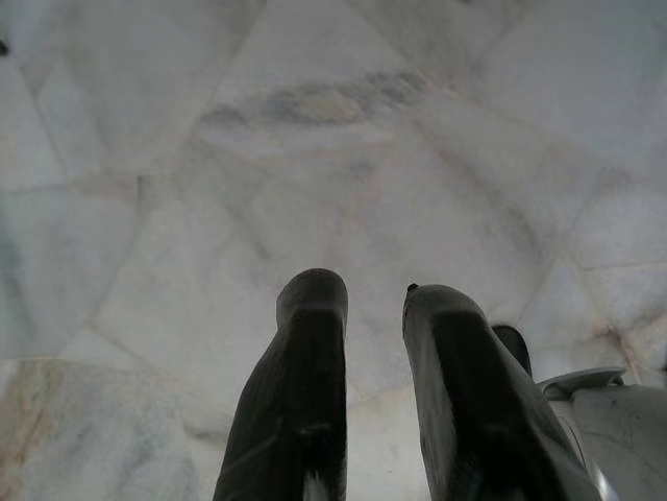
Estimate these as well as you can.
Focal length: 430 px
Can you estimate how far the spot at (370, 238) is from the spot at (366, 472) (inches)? About 14.3 in.
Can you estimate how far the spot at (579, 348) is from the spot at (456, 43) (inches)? About 20.2 in.
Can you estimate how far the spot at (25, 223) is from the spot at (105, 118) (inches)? About 10.2 in.
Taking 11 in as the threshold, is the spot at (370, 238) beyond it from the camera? Yes.
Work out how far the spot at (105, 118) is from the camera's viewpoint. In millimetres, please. About 814 mm.
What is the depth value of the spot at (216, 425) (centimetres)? About 69.1 cm.
